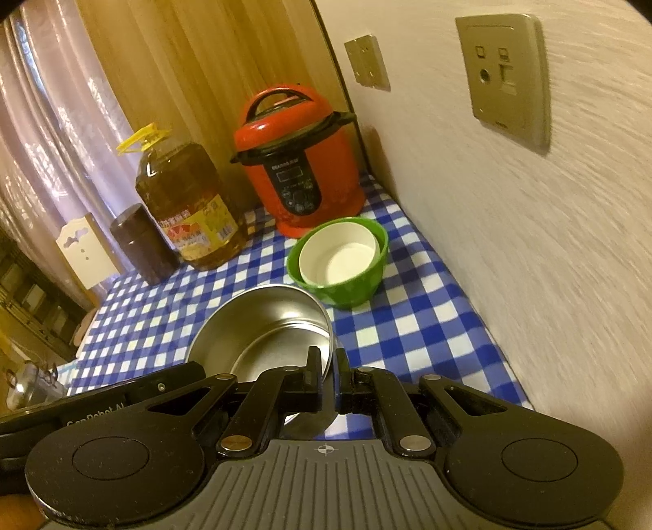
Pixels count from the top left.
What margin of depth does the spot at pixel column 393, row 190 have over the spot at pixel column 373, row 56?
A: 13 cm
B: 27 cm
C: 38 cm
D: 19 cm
B
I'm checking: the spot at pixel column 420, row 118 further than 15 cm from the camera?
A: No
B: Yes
B
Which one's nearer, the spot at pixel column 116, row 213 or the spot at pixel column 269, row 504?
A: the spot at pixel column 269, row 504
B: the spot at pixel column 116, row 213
A
